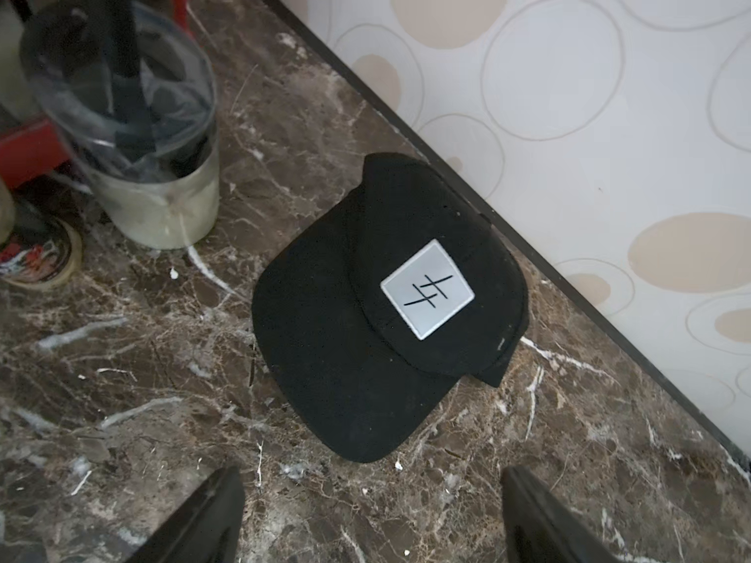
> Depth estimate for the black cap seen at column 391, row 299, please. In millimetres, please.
229mm
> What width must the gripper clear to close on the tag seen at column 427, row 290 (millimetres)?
49mm
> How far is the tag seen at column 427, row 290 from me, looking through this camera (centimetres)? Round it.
23cm
